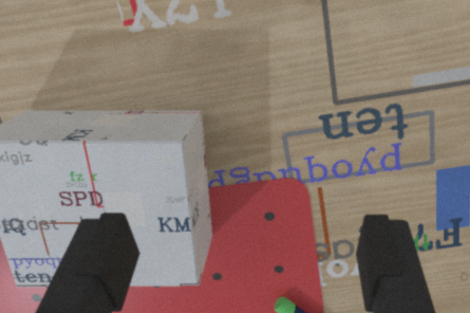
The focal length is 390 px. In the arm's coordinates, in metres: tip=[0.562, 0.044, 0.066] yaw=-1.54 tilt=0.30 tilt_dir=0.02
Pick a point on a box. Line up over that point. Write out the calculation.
Box: at (93, 178)
Going straight down, the gripper lands at: (259, 139)
Offset right in the image ≈ -0.064 m
Offset up in the image ≈ 0.000 m
Image right, in the arm's axes = (cos(yaw), sin(yaw)) = (cos(-1.54), sin(-1.54)) = (0.031, -1.000)
Image up, in the arm's axes = (-sin(yaw), cos(yaw)) = (1.000, 0.031)
Move = offset right × image right + offset up × image up = -0.064 × (0.031, -1.000) + 0.000 × (1.000, 0.031) = (-0.002, 0.064) m
New position = tip + move = (0.562, 0.044) + (-0.002, 0.064) = (0.560, 0.108) m
Length of the move = √((-0.002)² + 0.064²) = 0.064 m
Already lined up (within 0.02 m)? 0.064 ≥ 0.02, so no
